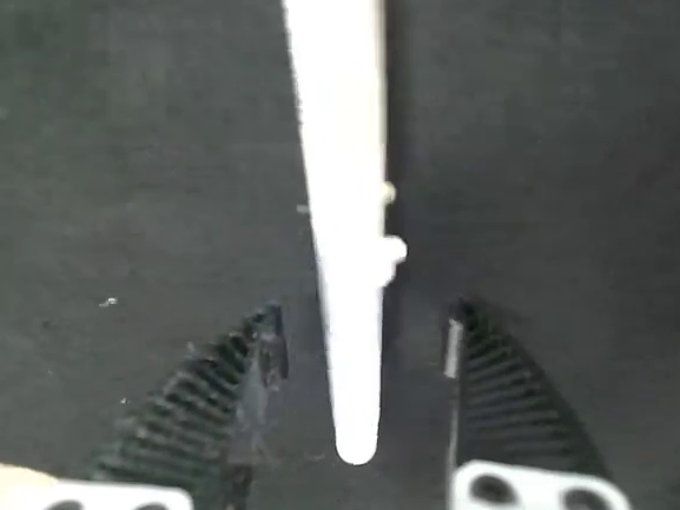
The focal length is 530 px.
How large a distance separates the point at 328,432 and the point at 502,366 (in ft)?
0.241

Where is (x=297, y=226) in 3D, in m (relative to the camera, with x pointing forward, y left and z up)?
(0.122, 0.010, 0.006)

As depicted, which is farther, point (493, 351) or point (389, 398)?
point (389, 398)

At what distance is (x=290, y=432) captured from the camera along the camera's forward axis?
16.2 cm

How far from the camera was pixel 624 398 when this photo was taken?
0.458 feet

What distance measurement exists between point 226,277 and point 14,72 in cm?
6.3

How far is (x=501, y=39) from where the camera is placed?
97mm

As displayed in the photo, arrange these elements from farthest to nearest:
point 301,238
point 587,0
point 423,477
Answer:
point 423,477, point 301,238, point 587,0

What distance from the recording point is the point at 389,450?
163 mm

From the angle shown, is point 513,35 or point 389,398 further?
point 389,398

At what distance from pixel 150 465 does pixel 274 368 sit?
40 mm

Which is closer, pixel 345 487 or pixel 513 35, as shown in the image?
pixel 513 35

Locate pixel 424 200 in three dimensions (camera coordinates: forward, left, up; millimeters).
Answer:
(115, -18, 12)

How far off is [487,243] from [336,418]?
0.069m

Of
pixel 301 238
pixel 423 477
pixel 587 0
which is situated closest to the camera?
pixel 587 0

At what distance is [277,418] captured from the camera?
0.159m

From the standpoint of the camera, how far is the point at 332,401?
0.148 metres

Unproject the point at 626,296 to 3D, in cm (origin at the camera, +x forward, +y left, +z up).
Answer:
(12.3, -6.5, -0.9)

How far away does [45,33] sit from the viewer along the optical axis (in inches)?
4.12

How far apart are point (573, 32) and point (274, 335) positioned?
0.083 meters

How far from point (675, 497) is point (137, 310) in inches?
6.41

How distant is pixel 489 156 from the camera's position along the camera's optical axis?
109 millimetres

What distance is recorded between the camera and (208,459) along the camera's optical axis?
3.42 inches
